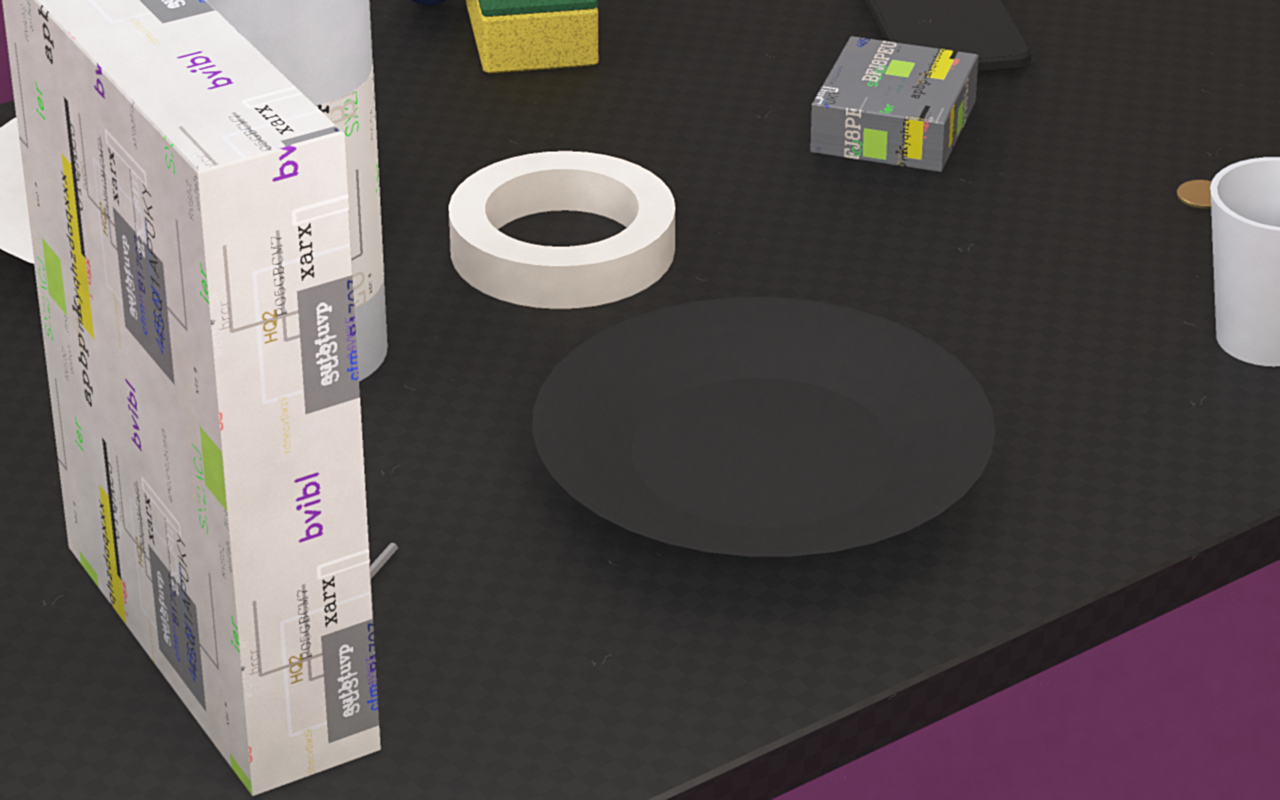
Is the coin at x=1196, y=193 further back in the scene than the box at x=204, y=366? (yes/no)
Yes.
Is it more than 9 ft from the camera to the point at x=361, y=534? (yes/no)
No.
how far between the coin at x=1196, y=193 and the box at x=204, y=366
Roughly 2 ft in a straight line.
Relative to the camera, is the point at x=979, y=384 farther off than the point at x=281, y=710? (yes/no)
Yes.
